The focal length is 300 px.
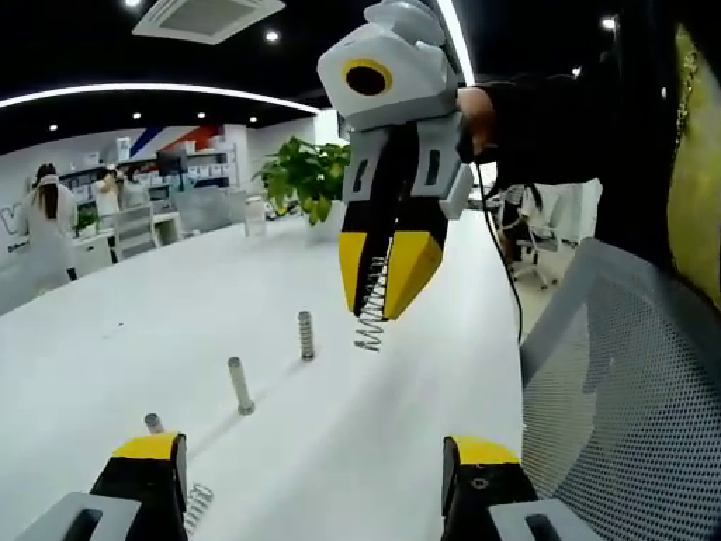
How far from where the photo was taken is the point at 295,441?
0.685 feet

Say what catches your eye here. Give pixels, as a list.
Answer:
- mesh chair [637,401]

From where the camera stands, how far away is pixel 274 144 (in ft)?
20.648

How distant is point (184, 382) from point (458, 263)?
0.610m

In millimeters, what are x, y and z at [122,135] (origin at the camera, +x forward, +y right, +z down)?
(3881, -4310, -2762)

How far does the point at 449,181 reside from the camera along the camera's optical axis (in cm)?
15.3

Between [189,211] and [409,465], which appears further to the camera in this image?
[189,211]

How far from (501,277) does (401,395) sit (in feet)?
1.435

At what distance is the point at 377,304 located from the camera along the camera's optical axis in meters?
0.166

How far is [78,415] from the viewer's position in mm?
182

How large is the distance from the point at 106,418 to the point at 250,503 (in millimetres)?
192

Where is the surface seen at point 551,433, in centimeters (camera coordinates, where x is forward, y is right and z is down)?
(20.9, 19.0, 14.5)

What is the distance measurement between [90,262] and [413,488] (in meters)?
3.064

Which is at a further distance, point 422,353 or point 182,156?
point 182,156

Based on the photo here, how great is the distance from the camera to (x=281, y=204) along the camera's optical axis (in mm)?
947

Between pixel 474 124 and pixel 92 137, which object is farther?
pixel 92 137

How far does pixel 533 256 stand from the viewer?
116.70 inches

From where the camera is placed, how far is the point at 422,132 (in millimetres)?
171
